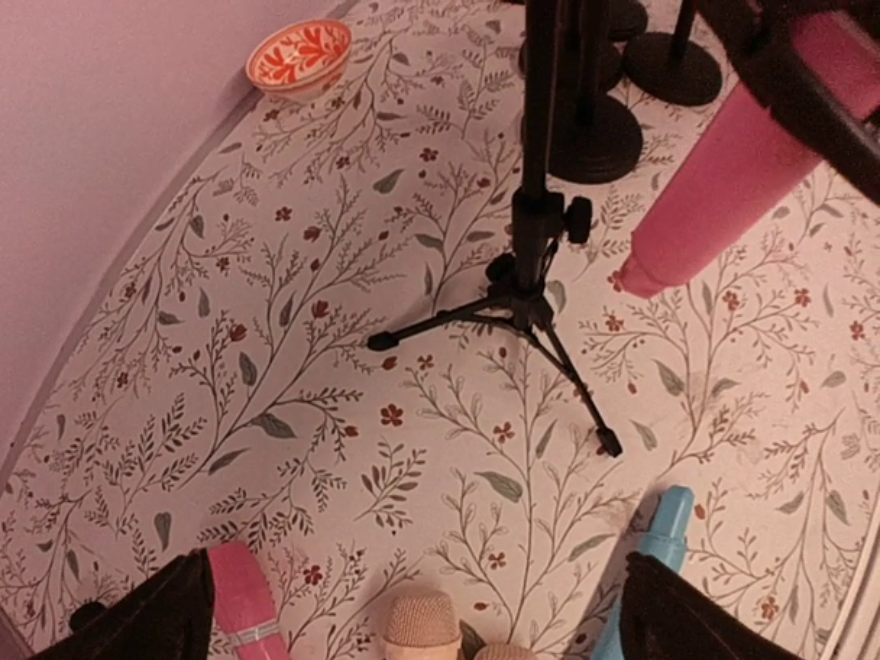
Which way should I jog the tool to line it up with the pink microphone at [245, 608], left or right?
Left
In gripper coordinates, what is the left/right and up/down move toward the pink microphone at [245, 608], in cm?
Left by 10.9 centimeters / down by 18.9 centimeters
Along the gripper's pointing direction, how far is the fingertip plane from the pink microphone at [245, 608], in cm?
~11.3 centimeters
